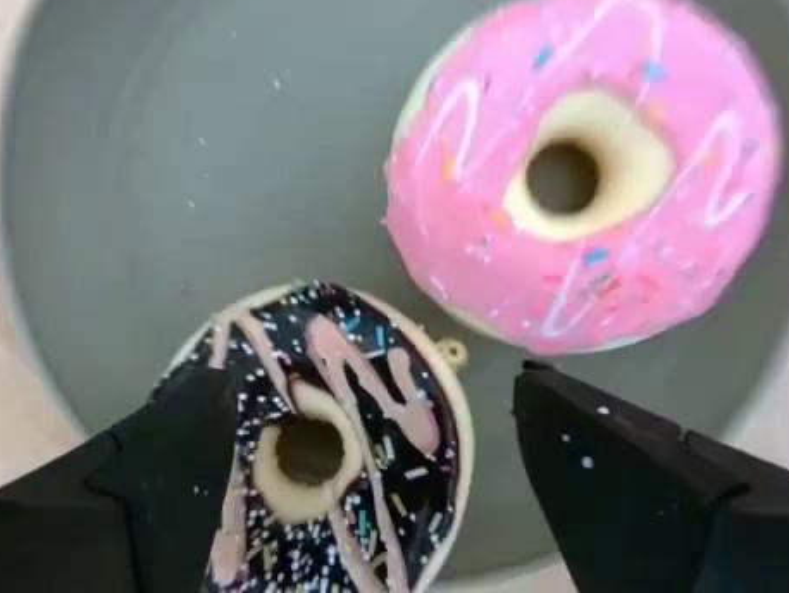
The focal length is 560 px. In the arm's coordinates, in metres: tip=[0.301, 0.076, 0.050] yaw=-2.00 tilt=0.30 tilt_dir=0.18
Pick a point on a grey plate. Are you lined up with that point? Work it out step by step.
Grey plate: pixel (166, 164)
Spot straight below the gripper: (379, 360)
Offset right in the picture ~ -0.065 m
Offset up in the picture ~ 0.047 m
Picture right, in the arm's axes = (cos(yaw), sin(yaw)) = (cos(-2.00), sin(-2.00)) = (-0.416, -0.909)
Picture up, in the arm's axes = (-sin(yaw), cos(yaw)) = (0.909, -0.416)
Move = offset right * picture right + offset up * picture up = -0.065 * (-0.416, -0.909) + 0.047 * (0.909, -0.416) = (0.070, 0.040) m
Goal = tip + move = (0.301, 0.076) + (0.070, 0.040) = (0.371, 0.116) m
Length of the move = sqrt(0.070**2 + 0.040**2) = 0.081 m
Lined up (within 0.02 m)? 0.081 >= 0.02, so no
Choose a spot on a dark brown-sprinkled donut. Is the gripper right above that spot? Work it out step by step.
Dark brown-sprinkled donut: pixel (316, 438)
Spot straight below the gripper: (379, 360)
Offset right in the picture ~ -0.015 m
Offset up in the picture ~ -0.020 m
Picture right, in the arm's axes = (cos(yaw), sin(yaw)) = (cos(-2.00), sin(-2.00)) = (-0.416, -0.909)
Picture up, in the arm's axes = (-sin(yaw), cos(yaw)) = (0.909, -0.416)
Move = offset right * picture right + offset up * picture up = -0.015 * (-0.416, -0.909) + (-0.020) * (0.909, -0.416) = (-0.012, 0.022) m
Goal = tip + move = (0.301, 0.076) + (-0.012, 0.022) = (0.289, 0.098) m
Length of the move = sqrt((-0.012)**2 + 0.022**2) = 0.025 m
Lined up (within 0.02 m)? 0.025 >= 0.02, so no
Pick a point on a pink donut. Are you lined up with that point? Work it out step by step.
Pink donut: pixel (577, 164)
Spot straight below the gripper: (379, 360)
Offset right in the picture ~ 0.046 m
Offset up in the picture ~ 0.045 m
Picture right, in the arm's axes = (cos(yaw), sin(yaw)) = (cos(-2.00), sin(-2.00)) = (-0.416, -0.909)
Picture up, in the arm's axes = (-sin(yaw), cos(yaw)) = (0.909, -0.416)
Move = offset right * picture right + offset up * picture up = 0.046 * (-0.416, -0.909) + 0.045 * (0.909, -0.416) = (0.022, -0.061) m
Goal = tip + move = (0.301, 0.076) + (0.022, -0.061) = (0.323, 0.015) m
Length of the move = sqrt(0.022**2 + (-0.061)**2) = 0.065 m
Lined up (within 0.02 m)? 0.065 >= 0.02, so no
